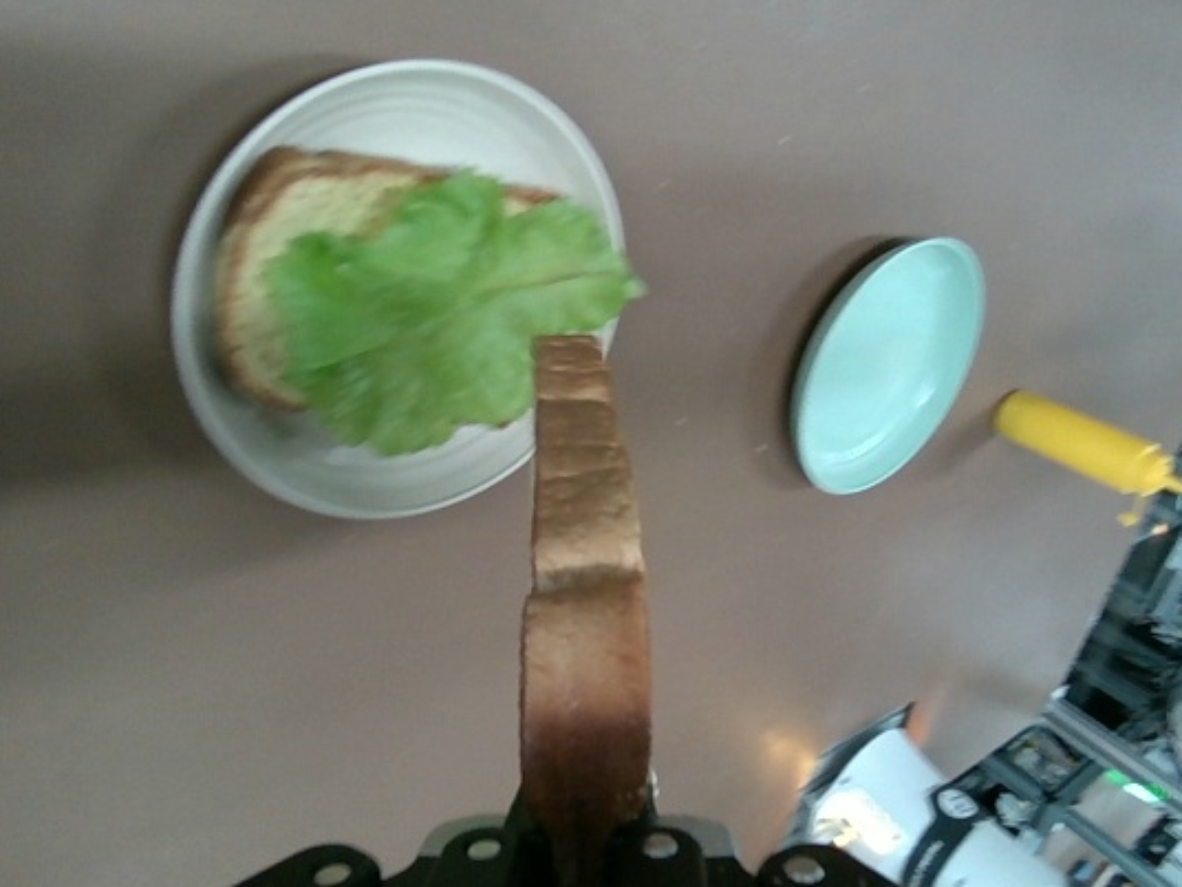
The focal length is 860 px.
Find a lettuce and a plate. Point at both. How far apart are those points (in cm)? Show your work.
Lettuce: pixel (413, 316), depth ~ 34.5 cm
Plate: pixel (885, 365), depth ~ 64.9 cm
Offset across the image ~ 27.7 cm
Depth offset = 64.9 - 34.5 = 30.4 cm
Straight-line distance = sqrt(offset across the image**2 + depth offset**2) = sqrt(27.7**2 + 30.4**2) = 41.1 cm
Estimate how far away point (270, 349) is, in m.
0.33
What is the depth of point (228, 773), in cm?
43.7
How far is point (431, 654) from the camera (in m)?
0.49
